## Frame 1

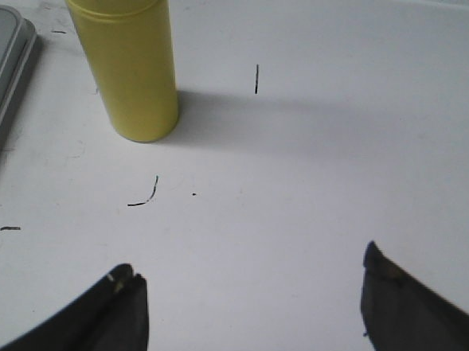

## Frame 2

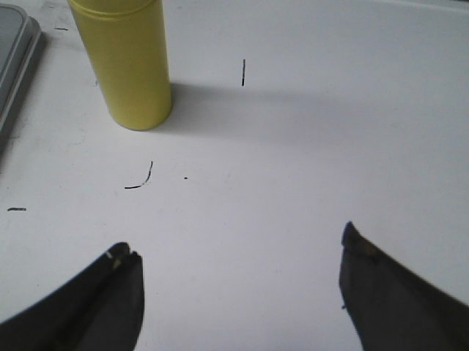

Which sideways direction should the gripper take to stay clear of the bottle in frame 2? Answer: right
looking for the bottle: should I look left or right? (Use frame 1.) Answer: left
